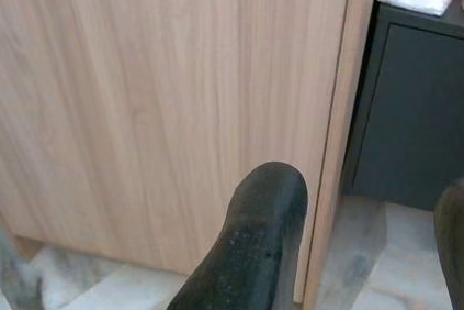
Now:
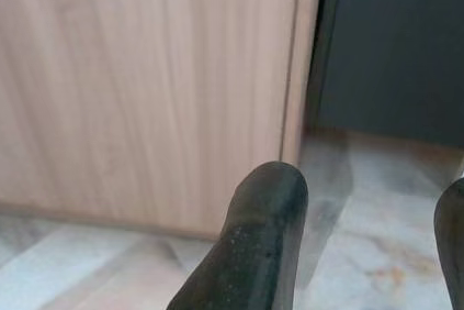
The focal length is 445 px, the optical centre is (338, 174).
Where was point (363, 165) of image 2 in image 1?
[398, 220]
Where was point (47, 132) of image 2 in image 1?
[114, 199]
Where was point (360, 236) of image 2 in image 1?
[388, 295]
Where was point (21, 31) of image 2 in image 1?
[99, 125]
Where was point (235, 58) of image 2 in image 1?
[274, 156]
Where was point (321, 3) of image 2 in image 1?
[359, 94]
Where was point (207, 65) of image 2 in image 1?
[250, 160]
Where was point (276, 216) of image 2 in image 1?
on the gripper
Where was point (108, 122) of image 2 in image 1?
[164, 196]
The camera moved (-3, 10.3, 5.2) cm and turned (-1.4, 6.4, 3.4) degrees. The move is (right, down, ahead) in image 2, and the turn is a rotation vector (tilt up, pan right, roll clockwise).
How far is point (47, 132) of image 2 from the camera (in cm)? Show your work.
Match in image 1: (114, 199)
Lens distortion: small
Corrected for the turn = (114, 199) rotated by (1.4, -6.4, -3.4) degrees = (50, 205)
Parallax in y = 205 - 132 = 73 px
Pixels from centre = 205 - 174 = 31 px
Depth = (focal length × move down - pixels from centre × move ahead) / parallax = (445 × 10.3 - 31 × 5.2) / 73 = (4583.5 - 161.2) / 73 = 4422.3 / 73 = 60.6 cm
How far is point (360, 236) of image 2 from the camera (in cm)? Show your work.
Match in image 1: (388, 295)
Lens distortion: small
Corrected for the turn = (388, 295) rotated by (1.4, -6.4, -3.4) degrees = (345, 281)
Parallax in y = 281 - 236 = 45 px
Pixels from centre = 281 - 174 = 107 px
Depth = (focal length × move down - pixels from centre × move ahead) / parallax = (445 × 10.3 - 107 × 5.2) / 45 = (4583.5 - 556.4) / 45 = 4027.1 / 45 = 89.5 cm
